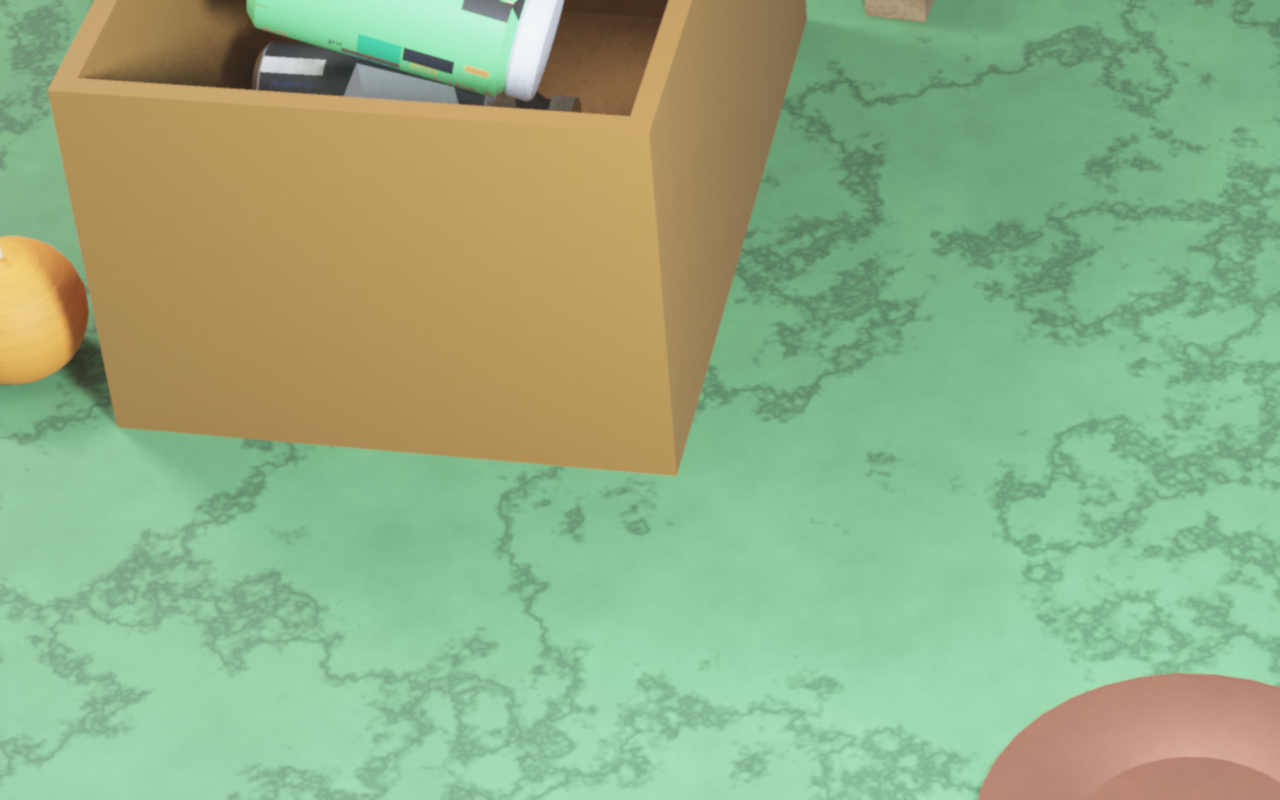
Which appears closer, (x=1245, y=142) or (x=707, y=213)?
(x=707, y=213)

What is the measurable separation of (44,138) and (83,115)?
0.342m

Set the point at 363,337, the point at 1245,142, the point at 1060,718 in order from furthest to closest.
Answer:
the point at 1245,142, the point at 363,337, the point at 1060,718

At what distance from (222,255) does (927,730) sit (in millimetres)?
428

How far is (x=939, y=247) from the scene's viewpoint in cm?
209.9

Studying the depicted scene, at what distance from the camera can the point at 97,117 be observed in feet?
6.208

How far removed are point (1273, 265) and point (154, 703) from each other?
64.4 cm

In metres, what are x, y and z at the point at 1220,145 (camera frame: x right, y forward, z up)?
(0.323, 2.150, 0.141)

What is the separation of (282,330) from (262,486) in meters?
0.085

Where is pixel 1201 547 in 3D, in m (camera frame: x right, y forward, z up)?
(0.277, 1.909, -0.073)

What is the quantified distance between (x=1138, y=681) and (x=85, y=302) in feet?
1.979

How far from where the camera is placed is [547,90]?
2.225 m

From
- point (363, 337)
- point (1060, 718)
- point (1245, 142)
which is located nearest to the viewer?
point (1060, 718)

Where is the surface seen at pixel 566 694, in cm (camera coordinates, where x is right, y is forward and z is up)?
(-3.5, 186.2, -14.2)

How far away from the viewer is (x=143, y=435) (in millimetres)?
2025

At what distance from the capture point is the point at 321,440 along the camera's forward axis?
200.8cm

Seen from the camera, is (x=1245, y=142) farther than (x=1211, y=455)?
Yes

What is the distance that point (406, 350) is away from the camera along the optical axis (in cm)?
195.4

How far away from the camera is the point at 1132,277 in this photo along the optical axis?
2.069 m

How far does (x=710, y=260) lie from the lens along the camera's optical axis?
2.018m

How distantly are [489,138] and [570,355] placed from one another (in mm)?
137

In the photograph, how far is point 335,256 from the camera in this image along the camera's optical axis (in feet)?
6.304

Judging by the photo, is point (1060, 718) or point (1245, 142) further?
point (1245, 142)
